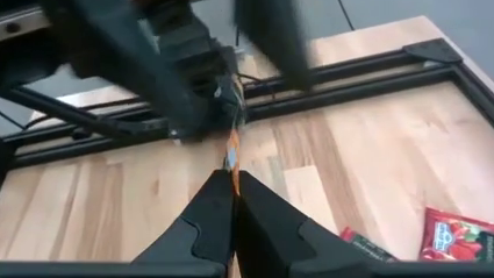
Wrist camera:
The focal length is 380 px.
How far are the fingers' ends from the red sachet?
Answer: 40.3 cm.
